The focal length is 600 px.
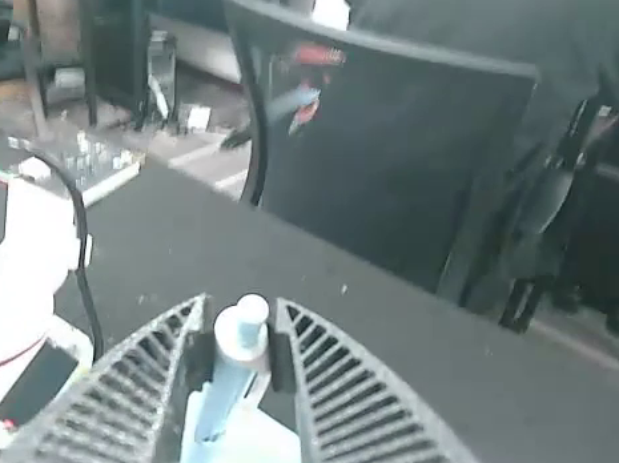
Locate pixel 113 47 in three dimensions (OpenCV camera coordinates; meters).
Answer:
(-0.734, -0.693, 2.197)

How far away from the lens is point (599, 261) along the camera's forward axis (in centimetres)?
161.3

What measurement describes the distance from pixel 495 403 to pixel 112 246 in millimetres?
371

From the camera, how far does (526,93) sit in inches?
27.91

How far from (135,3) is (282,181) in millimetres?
1475

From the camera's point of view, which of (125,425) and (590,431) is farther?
(590,431)

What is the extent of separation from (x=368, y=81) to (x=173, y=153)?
1621 mm

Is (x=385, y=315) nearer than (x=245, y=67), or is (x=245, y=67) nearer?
(x=385, y=315)

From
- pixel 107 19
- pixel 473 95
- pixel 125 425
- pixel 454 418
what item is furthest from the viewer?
pixel 107 19

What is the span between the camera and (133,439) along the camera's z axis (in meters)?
0.090

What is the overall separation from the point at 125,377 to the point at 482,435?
40.4 centimetres

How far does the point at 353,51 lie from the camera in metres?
0.726

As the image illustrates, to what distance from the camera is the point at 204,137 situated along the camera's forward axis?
93.97 inches

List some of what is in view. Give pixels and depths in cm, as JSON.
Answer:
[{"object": "pen", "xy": [233, 359], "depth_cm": 12.7}]

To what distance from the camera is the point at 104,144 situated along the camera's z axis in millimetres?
757

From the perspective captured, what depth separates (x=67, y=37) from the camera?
2275mm

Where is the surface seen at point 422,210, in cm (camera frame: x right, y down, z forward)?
(15.3, -2.8, 82.6)

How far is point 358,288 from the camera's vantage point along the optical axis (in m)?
0.572
